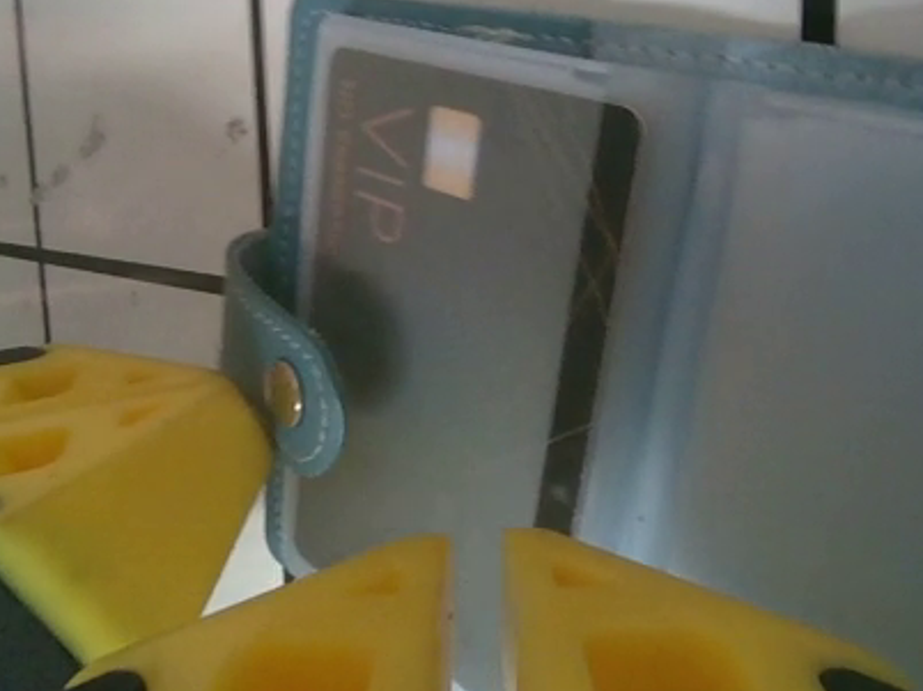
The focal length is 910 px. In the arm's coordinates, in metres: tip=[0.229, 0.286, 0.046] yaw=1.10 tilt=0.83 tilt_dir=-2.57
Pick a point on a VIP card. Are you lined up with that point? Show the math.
VIP card: at (460, 347)
Spot straight below the gripper: (598, 518)
Offset right in the picture ≈ -0.022 m
Offset up in the picture ≈ 0.018 m
Picture right, in the arm's axes = (cos(yaw), sin(yaw)) = (cos(1.10), sin(1.10)) = (0.454, 0.891)
Picture up, in the arm's axes = (-sin(yaw), cos(yaw)) = (-0.891, 0.454)
Move = offset right * picture right + offset up * picture up = -0.022 * (0.454, 0.891) + 0.018 * (-0.891, 0.454) = (-0.026, -0.011) m
Target = tip + move = (0.229, 0.286) + (-0.026, -0.011) = (0.203, 0.275) m
Length of the move = sqrt((-0.026)^2 + (-0.011)^2) = 0.028 m
Lined up (within 0.02 m)? 0.028 >= 0.02, so no
